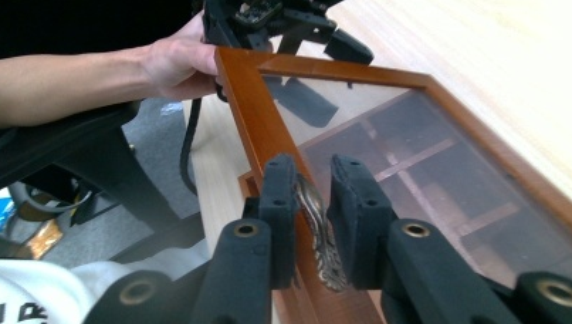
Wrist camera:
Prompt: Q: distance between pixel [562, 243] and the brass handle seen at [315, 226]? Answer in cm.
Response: The segment joining pixel [562, 243] and the brass handle seen at [315, 226] has a length of 17.6 centimetres.

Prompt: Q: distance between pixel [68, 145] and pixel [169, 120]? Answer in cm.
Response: The segment joining pixel [68, 145] and pixel [169, 120] has a length of 149.6 centimetres.

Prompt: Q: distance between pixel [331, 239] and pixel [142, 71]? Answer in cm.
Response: The segment joining pixel [331, 239] and pixel [142, 71] has a length of 27.6 centimetres.

